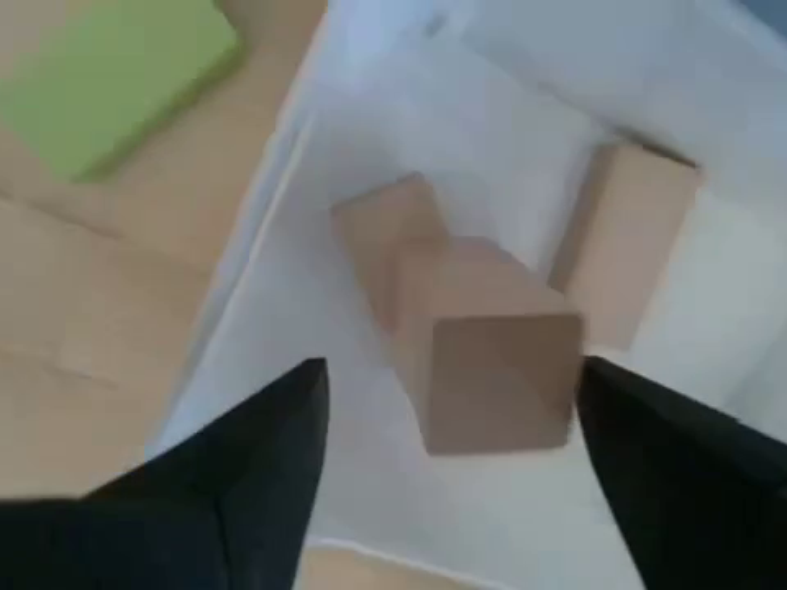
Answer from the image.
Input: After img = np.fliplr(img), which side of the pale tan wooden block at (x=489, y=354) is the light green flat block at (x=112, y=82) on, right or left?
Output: right
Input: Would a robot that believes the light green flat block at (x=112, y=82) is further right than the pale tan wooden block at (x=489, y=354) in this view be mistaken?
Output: yes
